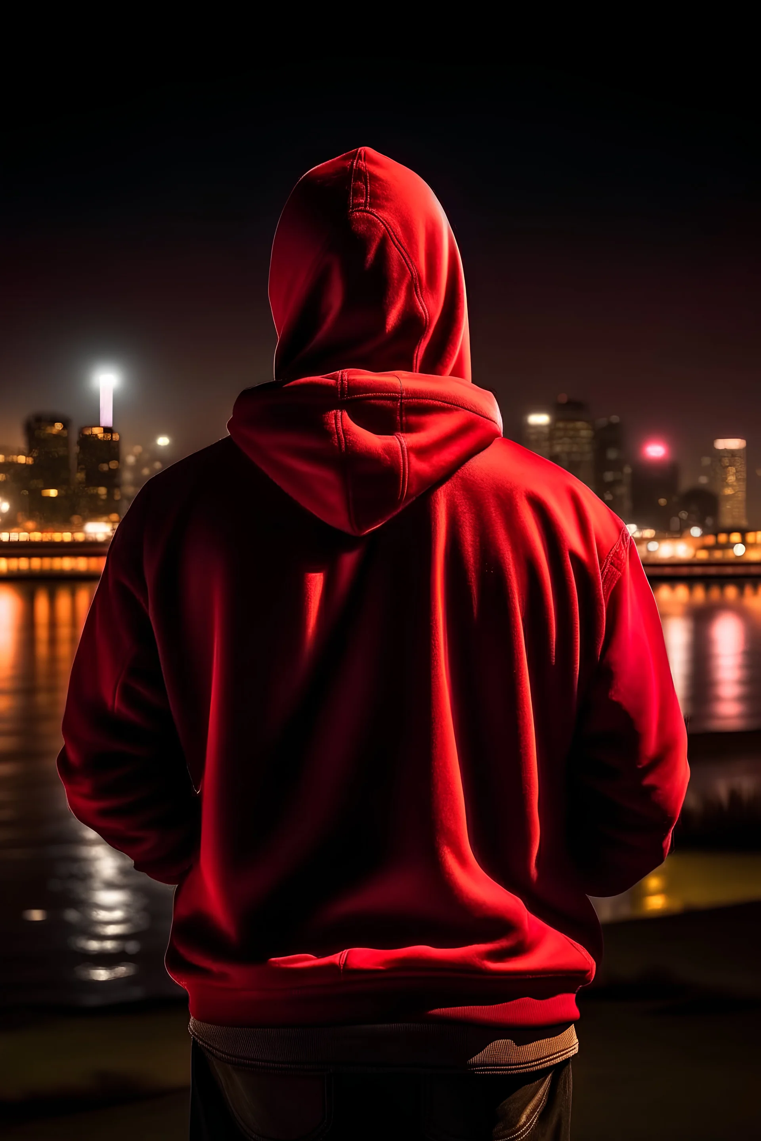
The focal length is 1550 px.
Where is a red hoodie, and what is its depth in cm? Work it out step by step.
Pixel: (374, 662)
Endpoints: (347, 155), (395, 1018)
Apparent size = sqrt((395 - 347)^2 + (1018 - 155)^2) = 864 px
True size ≈ 100.6 cm
Depth = focal length * true size / apparent size = 1550 * 100.6 / 864 = 180.5 cm
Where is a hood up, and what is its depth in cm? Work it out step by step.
Pixel: (365, 349)
Endpoints: (362, 534), (369, 151)
Apparent size = sqrt((369 - 362)^2 + (534 - 151)^2) = 383 px
True size ≈ 44.7 cm
Depth = focal length * true size / apparent size = 1550 * 44.7 / 383 = 180.9 cm
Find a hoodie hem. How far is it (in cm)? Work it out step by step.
Pixel: (374, 1006)
Endpoints: (190, 1003), (576, 1010)
Apparent size = sqrt((576 - 190)^2 + (1010 - 1003)^2) = 386 px
True size ≈ 44.0 cm
Depth = focal length * true size / apparent size = 1550 * 44.0 / 386 = 176.7 cm
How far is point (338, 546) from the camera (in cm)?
179.4
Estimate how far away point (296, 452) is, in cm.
177.3
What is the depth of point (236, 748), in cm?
179.9
